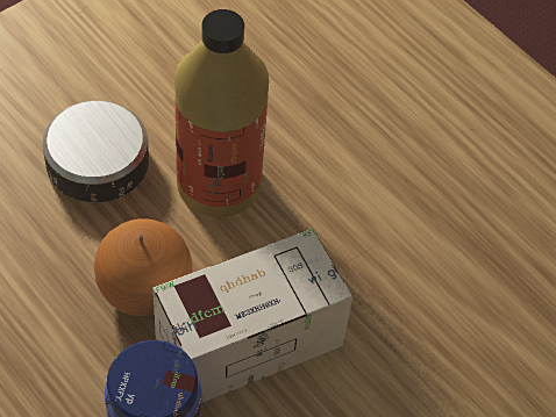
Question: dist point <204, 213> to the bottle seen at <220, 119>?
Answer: ~0.127m.

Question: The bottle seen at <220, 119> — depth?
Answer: ~0.901m.

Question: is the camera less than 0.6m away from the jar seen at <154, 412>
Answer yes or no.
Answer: No.

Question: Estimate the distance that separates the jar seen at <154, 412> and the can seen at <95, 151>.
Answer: ~0.279m.

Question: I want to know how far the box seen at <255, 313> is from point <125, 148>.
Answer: ~0.206m.

